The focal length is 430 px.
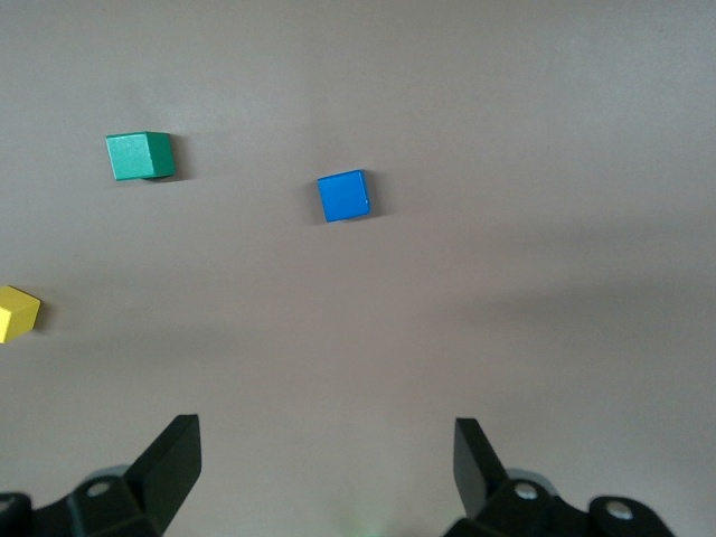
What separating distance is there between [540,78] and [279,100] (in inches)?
11.75

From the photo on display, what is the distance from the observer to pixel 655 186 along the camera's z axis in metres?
0.503

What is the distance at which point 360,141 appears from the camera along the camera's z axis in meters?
0.510

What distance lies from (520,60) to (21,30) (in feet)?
1.885

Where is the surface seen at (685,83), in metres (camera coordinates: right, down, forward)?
(0.358, -0.207, 0.474)

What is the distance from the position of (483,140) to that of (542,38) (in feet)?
0.398

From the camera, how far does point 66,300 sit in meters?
0.588

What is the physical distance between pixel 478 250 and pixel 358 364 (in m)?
0.219

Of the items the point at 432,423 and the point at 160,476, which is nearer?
the point at 160,476

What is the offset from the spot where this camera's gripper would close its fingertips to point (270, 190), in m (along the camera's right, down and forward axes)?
(-0.101, -0.158, 0.368)

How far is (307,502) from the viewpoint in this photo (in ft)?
2.144

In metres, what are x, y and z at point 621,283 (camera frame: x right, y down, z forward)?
(0.325, 0.017, 0.536)

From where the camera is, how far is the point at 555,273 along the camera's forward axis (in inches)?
21.17

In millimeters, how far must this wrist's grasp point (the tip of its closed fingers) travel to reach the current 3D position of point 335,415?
470

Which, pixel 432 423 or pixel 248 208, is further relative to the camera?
pixel 432 423

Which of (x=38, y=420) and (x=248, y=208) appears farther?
(x=38, y=420)

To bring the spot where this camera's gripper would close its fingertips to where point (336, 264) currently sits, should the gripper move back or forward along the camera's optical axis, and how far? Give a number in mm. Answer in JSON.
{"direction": "forward", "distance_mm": 388}

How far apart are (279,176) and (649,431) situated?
60.0cm

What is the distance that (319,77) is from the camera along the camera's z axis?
19.48 inches

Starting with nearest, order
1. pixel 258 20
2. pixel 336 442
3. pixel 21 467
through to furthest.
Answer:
pixel 258 20 → pixel 336 442 → pixel 21 467

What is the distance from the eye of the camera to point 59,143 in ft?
1.747

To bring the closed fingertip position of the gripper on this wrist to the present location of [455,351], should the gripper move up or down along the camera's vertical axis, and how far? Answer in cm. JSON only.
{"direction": "down", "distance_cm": 4.8}

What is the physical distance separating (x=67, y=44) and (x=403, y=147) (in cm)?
41.1

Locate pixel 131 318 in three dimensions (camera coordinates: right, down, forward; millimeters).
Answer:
(-314, 66, 590)

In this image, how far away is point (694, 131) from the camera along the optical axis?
48.5 cm

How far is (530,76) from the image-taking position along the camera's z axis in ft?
1.578

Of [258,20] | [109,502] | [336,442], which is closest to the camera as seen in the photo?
[109,502]
